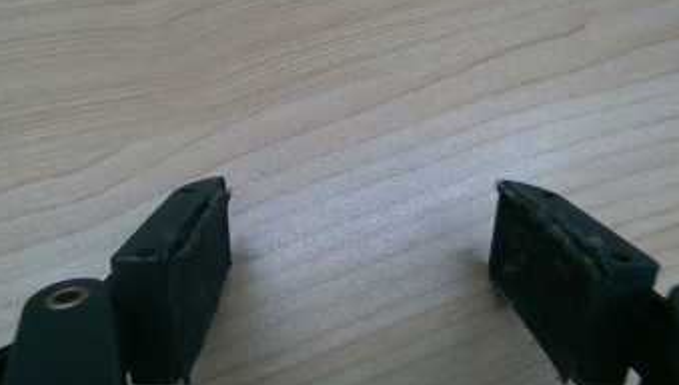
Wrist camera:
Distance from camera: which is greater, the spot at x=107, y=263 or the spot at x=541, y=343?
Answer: the spot at x=107, y=263
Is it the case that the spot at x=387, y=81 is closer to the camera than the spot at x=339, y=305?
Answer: no
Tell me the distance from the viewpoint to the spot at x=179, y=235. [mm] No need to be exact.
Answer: about 69 mm
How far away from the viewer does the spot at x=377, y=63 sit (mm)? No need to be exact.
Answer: about 145 mm
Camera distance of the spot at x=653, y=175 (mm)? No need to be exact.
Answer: about 131 mm
